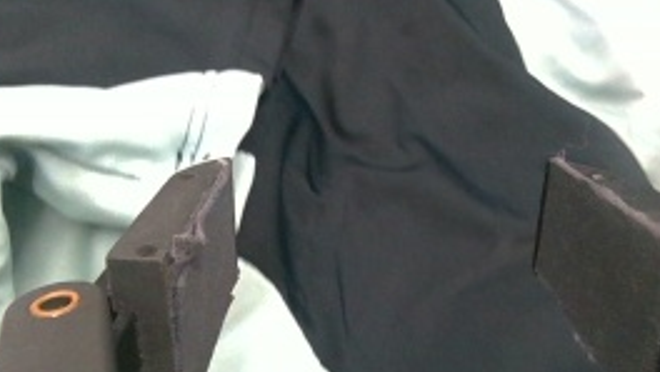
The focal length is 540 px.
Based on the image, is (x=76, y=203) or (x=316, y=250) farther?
(x=316, y=250)

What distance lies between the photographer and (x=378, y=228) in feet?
0.607

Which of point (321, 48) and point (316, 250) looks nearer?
point (316, 250)

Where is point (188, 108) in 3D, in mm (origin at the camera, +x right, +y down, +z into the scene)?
(-34, -19, 131)

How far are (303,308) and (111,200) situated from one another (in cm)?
6.4

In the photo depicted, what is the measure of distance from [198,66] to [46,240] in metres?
0.064

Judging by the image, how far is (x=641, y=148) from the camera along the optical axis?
26.5 cm

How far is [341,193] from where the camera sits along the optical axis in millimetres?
183

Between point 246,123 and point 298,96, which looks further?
point 298,96

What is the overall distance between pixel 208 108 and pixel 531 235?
0.139 metres

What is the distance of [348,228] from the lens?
0.590ft

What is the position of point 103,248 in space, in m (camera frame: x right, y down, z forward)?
(-0.059, 0.016, 0.141)

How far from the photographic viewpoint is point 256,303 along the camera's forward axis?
0.139 metres

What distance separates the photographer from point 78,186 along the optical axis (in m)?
0.129

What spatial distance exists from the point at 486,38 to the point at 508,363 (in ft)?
0.459

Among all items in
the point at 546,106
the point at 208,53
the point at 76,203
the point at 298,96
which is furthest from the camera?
the point at 546,106

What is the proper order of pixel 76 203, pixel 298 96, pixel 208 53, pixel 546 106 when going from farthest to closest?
1. pixel 546 106
2. pixel 298 96
3. pixel 208 53
4. pixel 76 203

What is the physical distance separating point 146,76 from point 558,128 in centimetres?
17.7

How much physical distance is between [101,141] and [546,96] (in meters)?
0.191

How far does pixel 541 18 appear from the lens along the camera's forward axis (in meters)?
0.265

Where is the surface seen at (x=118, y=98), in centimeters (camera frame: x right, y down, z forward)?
(-5.1, -2.1, 13.0)

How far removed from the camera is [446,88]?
22.7 centimetres

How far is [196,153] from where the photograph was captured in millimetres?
133
